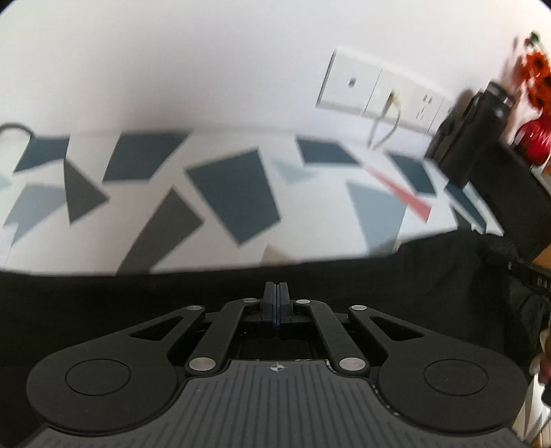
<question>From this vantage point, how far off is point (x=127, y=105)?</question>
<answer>11.7 in</answer>
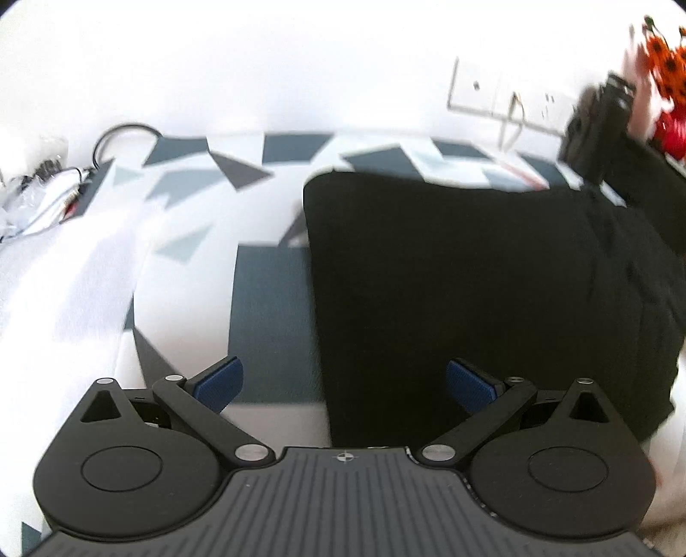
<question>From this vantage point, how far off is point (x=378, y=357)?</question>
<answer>7.8 in</answer>
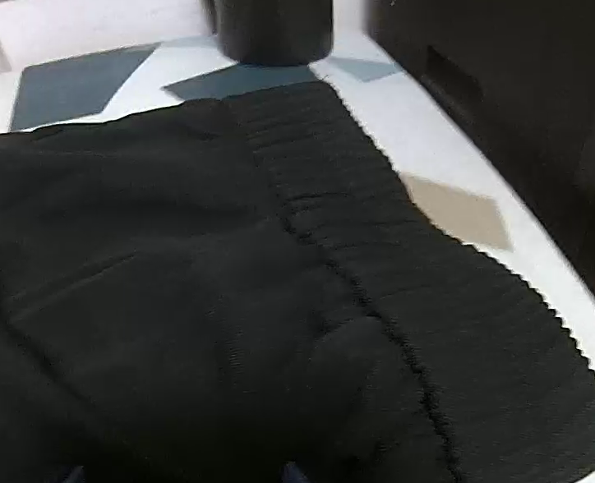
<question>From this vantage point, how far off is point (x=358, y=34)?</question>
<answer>18.0 in</answer>
